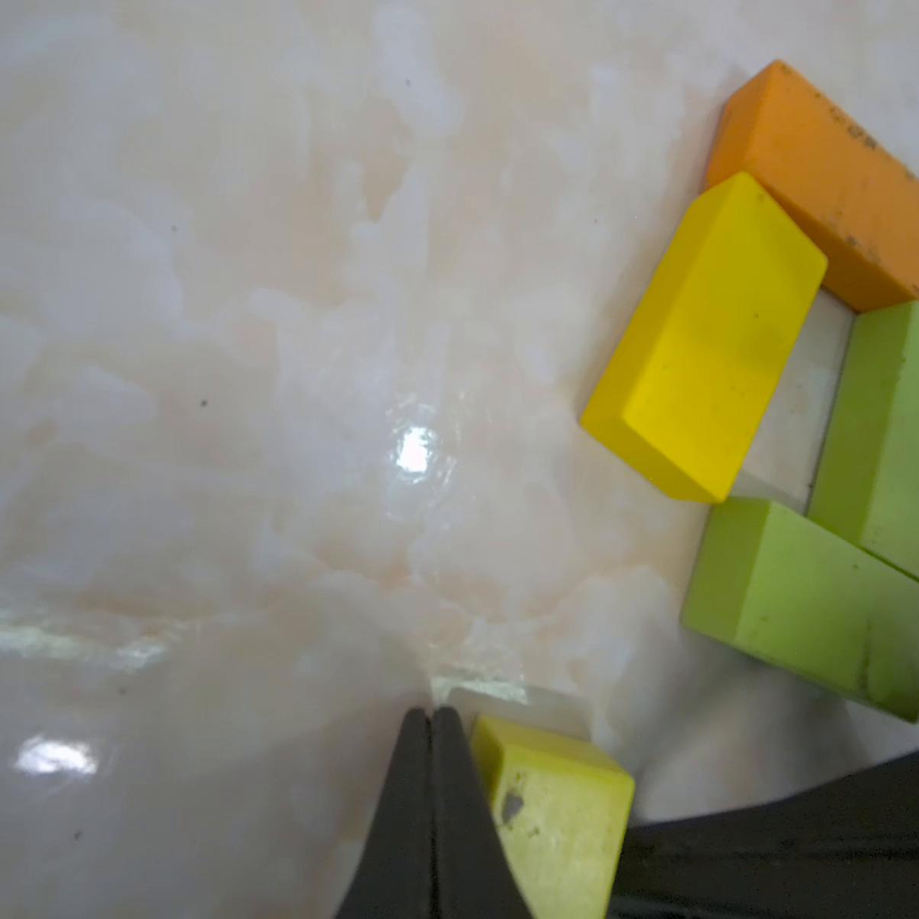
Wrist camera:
Report fingertip-to-flat orange rectangular block @ [858, 199] range. In inches, please. Digits only. 6
Which way is the scuffed lemon-yellow rectangular block @ [553, 811] from the gripper, left or right? right
I need to center on the bright yellow rectangular block @ [701, 342]. Shift left or right? right
Checking: how far is the scuffed lemon-yellow rectangular block @ [553, 811] from my camera right now in inches? Digits only. 3
How much do I need to move up or down, in my own frame, to center the gripper on the bright yellow rectangular block @ [701, 342] in inches? up 2
